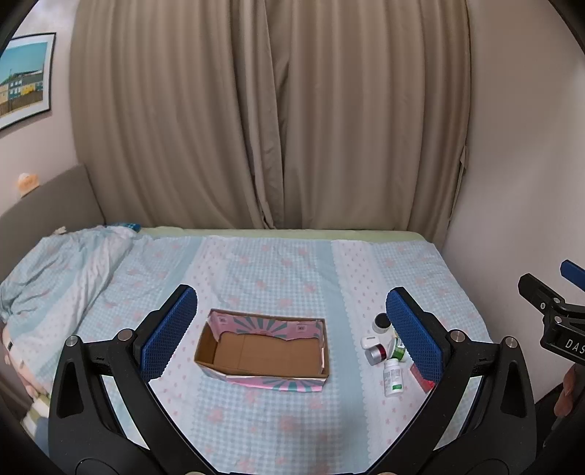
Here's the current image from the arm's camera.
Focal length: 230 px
Query: Please report the distance between the lens and point (121, 263). Give it in inches. Format: JSON
Result: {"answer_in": 34.0}
Query: Say the depth of the bed at (278, 270). Give it in inches. Format: JSON
Result: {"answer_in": 33.7}
Query: In terms of depth, which comes first from the camera: point (183, 123) or point (178, 377)? Format: JSON
Result: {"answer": "point (178, 377)"}
Query: Give me the depth of the open cardboard box at (263, 351). Give it in inches. Format: JSON
Result: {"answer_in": 21.9}
Query: distance from camera to point (481, 201) in inches? Format: JSON
Result: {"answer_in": 27.9}
